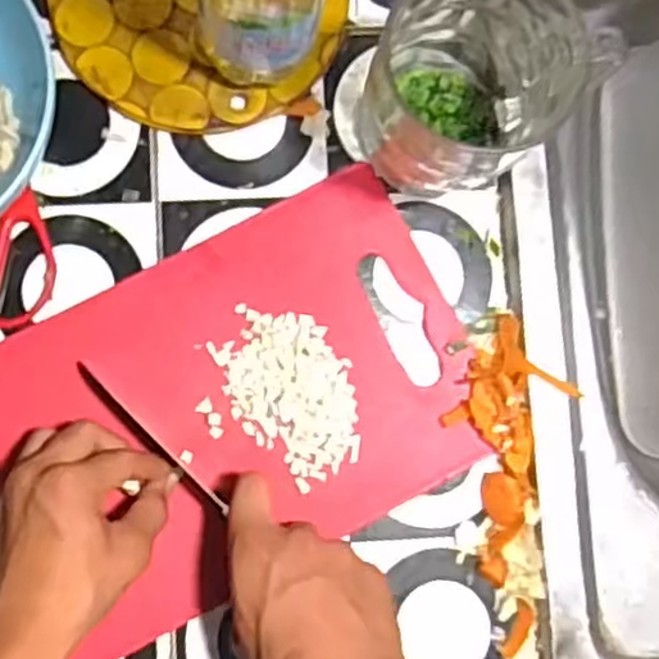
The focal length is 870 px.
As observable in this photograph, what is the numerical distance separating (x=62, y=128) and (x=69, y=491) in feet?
0.699

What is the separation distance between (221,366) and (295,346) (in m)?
0.042

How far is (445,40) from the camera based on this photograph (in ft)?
1.605

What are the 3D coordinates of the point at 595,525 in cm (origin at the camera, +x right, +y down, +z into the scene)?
(14.6, 10.7, 49.8)

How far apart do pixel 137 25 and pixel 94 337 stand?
18.0 cm

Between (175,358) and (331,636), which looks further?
(175,358)

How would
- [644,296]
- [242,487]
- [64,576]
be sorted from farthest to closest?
[644,296] → [242,487] → [64,576]

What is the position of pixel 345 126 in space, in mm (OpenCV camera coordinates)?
(9, -119, 505)

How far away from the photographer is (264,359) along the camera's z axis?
0.478m

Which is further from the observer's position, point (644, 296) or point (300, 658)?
point (644, 296)

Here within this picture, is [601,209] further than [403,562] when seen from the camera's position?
Yes

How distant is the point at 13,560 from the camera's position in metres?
0.385

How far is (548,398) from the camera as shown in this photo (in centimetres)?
49.1

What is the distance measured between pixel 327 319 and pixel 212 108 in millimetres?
138

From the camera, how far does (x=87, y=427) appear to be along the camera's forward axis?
441mm

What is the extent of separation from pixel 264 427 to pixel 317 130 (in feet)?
0.567

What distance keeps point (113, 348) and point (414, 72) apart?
228mm

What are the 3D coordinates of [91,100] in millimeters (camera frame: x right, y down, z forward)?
(-137, -132, 488)

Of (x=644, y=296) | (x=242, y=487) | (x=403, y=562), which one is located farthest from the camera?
(x=644, y=296)

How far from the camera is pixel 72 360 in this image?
473 millimetres

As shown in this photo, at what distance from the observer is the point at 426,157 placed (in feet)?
1.438

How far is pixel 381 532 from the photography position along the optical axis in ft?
1.600

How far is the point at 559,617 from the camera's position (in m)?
0.480
